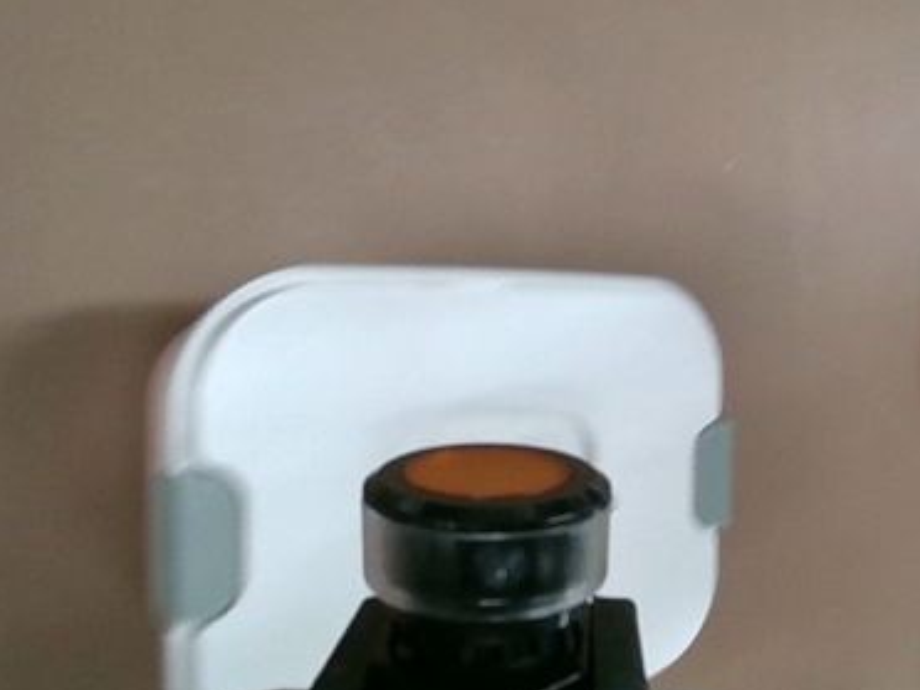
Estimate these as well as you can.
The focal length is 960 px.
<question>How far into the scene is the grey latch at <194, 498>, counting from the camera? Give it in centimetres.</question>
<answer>approx. 40.0 centimetres</answer>
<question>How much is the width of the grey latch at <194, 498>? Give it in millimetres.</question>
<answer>approx. 35 millimetres</answer>
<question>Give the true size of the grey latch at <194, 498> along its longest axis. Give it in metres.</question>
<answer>approx. 0.064 metres</answer>
